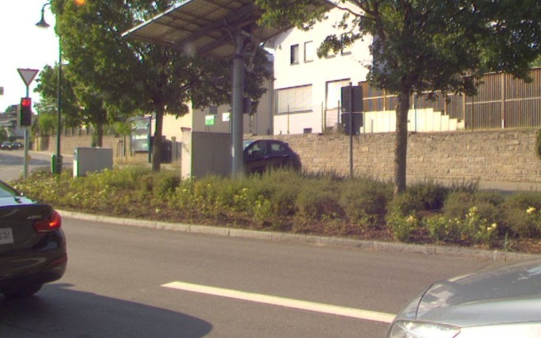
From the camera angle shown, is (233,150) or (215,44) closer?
(233,150)

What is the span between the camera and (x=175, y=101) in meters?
18.5

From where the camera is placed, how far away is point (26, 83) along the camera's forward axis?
84.1 ft

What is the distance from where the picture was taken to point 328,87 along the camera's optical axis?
39.8 meters

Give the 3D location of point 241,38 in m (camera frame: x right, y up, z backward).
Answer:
(-0.71, 3.14, -15.18)

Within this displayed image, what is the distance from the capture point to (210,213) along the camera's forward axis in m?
11.7

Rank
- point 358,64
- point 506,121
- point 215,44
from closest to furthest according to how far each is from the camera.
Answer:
point 215,44, point 506,121, point 358,64

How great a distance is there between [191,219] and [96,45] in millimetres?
6984

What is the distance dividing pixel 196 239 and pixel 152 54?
1182 centimetres

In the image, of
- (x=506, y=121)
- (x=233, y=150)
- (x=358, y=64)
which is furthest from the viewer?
(x=358, y=64)

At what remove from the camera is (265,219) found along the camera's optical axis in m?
10.7

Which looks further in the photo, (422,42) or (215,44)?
(215,44)

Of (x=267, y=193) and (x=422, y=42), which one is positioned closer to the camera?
(x=422, y=42)

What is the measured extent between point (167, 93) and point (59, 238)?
1309 centimetres

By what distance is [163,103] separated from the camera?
1910 cm

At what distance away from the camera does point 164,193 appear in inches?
597

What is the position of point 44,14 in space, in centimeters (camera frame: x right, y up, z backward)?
(-831, 552, -2310)

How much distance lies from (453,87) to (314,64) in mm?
29366

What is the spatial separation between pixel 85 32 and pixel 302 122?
82.3ft

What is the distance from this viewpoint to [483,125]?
89.2 feet

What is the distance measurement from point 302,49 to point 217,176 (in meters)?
29.5

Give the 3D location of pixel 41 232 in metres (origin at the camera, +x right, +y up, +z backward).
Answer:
(-2.06, -0.55, -5.73)

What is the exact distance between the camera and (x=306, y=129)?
41.8 m
